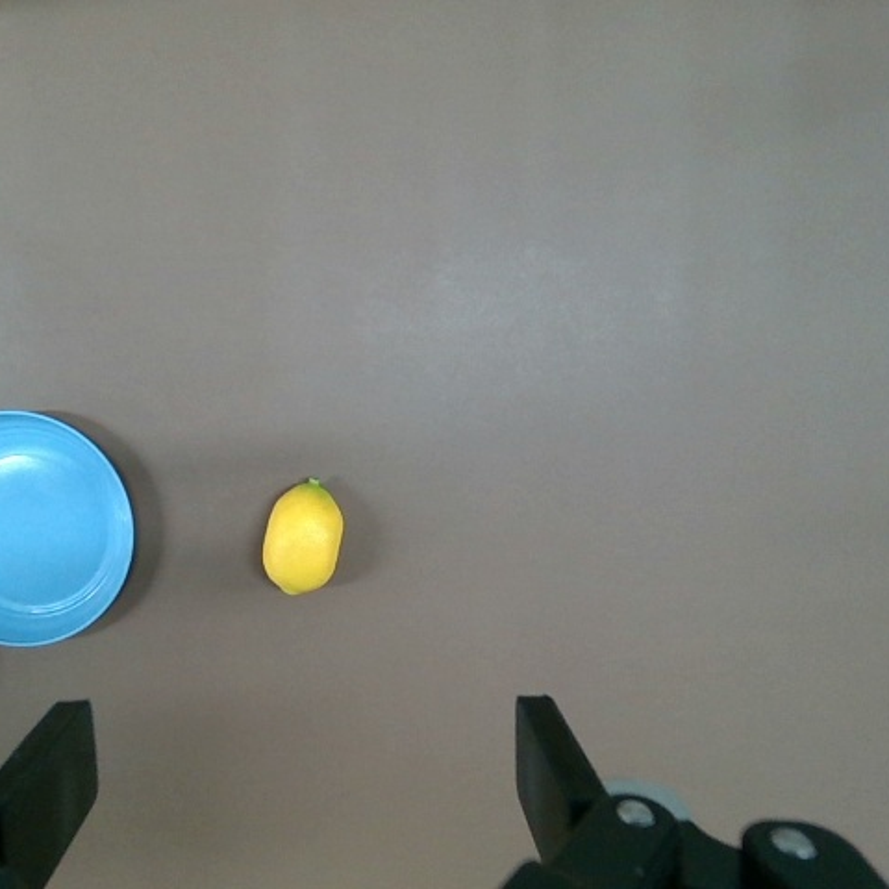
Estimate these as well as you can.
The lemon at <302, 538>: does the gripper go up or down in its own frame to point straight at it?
down
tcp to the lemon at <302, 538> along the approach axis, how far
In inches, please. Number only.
15.0
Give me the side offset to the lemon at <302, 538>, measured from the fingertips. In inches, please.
left 1.0
